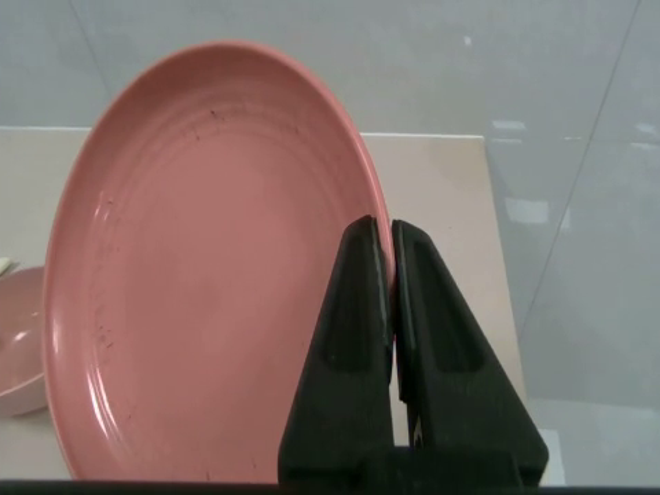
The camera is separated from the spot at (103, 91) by 74.9 cm.
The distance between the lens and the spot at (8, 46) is 72.3 cm.
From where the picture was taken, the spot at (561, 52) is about 57.1 cm away.
